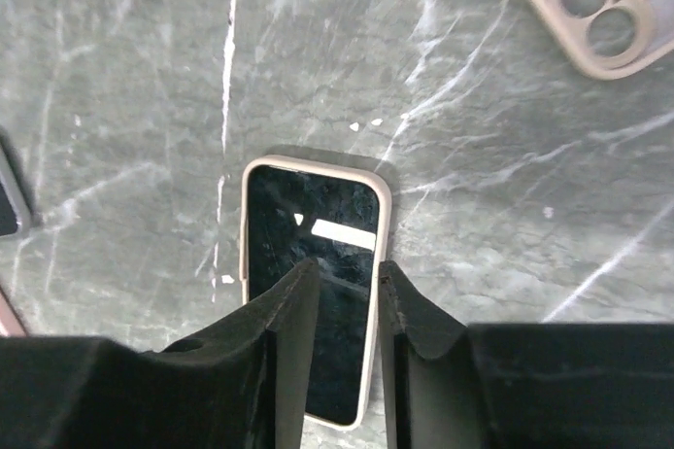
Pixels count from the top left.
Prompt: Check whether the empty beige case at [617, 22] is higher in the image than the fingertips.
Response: yes

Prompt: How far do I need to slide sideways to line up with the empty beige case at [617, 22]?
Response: 0.097 m to the right

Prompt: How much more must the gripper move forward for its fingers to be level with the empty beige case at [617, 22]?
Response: 0.069 m

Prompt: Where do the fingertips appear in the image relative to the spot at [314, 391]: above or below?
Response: above

